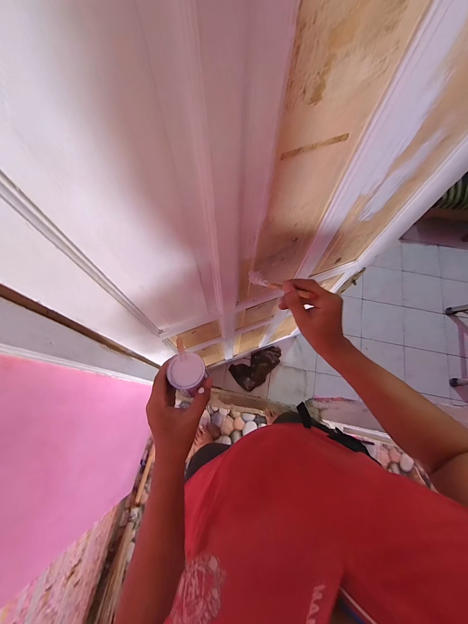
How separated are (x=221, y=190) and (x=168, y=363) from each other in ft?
0.834

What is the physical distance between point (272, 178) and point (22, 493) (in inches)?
29.82

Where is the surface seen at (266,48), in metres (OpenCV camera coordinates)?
(0.026, -0.210, 0.206)

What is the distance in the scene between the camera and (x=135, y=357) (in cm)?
81.2

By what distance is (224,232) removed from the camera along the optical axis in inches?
15.50

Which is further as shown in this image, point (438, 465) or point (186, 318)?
point (186, 318)

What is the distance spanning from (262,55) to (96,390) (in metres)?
0.810

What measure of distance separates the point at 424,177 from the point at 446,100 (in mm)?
197

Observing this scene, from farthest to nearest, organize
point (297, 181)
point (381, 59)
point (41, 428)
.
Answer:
point (41, 428)
point (297, 181)
point (381, 59)

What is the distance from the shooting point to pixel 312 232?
512 mm

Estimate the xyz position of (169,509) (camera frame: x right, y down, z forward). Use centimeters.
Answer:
(-8.8, 27.1, 35.4)

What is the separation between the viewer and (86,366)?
552 millimetres

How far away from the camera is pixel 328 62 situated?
0.765 feet

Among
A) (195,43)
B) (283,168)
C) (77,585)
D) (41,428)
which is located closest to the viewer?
(195,43)

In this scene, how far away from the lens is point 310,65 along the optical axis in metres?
0.229

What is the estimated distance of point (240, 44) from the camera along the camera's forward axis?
0.194 m

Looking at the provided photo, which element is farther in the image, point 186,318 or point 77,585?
point 77,585

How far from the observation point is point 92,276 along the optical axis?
0.369m

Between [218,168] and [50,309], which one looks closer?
[218,168]

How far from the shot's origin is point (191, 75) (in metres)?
0.197

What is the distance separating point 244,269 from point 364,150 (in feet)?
0.944

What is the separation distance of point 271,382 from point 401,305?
1207 millimetres

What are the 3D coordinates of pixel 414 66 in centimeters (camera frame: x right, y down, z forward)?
(18.5, -25.1, 26.4)
